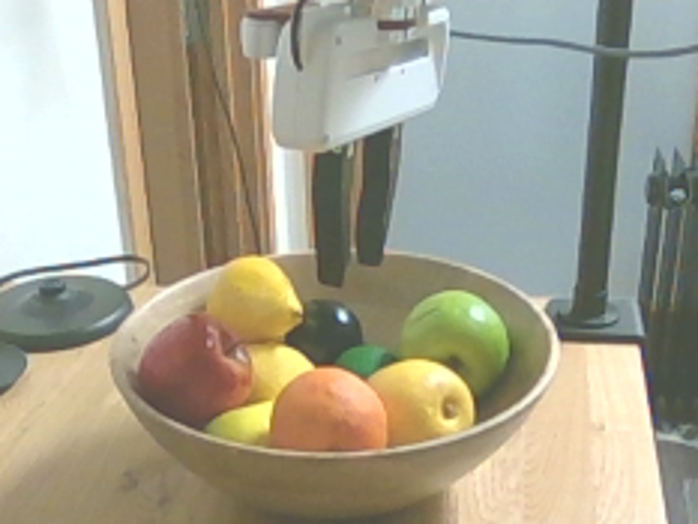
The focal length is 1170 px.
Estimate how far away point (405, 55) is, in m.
0.77
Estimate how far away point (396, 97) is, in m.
0.77
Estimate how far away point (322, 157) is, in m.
0.73
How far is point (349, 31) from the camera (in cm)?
67.8
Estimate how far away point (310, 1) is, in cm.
66.4
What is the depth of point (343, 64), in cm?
68.2
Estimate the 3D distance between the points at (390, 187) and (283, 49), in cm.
16.8
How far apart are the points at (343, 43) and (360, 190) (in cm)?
15.2
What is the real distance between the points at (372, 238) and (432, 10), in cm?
15.5
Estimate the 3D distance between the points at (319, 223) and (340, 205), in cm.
2.1
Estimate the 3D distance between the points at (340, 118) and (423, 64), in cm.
13.5
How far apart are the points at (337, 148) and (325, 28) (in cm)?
8.3
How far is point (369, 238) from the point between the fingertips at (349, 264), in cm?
3.1
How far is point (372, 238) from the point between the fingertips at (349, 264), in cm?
3.1
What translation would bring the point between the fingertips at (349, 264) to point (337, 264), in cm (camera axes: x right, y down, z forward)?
-1.1, 0.4, -3.6
